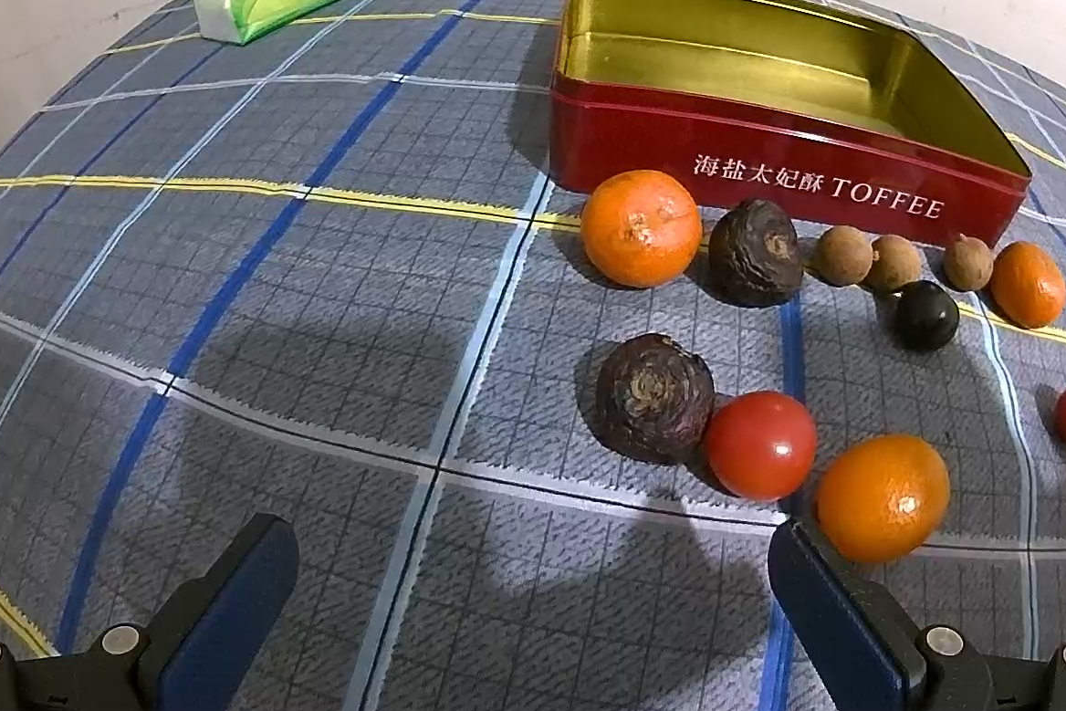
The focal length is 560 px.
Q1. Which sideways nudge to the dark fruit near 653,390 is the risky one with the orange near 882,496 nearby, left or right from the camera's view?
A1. right

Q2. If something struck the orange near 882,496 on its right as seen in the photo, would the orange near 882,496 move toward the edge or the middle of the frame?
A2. the middle

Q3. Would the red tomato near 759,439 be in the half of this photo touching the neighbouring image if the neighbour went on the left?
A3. no

